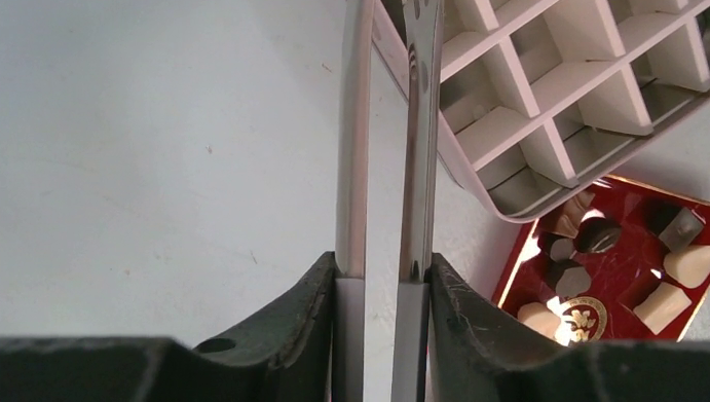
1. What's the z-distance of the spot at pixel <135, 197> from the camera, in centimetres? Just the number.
24.5
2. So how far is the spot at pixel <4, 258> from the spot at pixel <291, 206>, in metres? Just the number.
0.151
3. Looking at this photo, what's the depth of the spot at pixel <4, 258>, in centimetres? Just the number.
24.6
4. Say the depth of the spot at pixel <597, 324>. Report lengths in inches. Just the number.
12.8
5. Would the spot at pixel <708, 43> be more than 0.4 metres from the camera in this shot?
No.
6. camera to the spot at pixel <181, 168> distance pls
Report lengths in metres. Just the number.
0.243
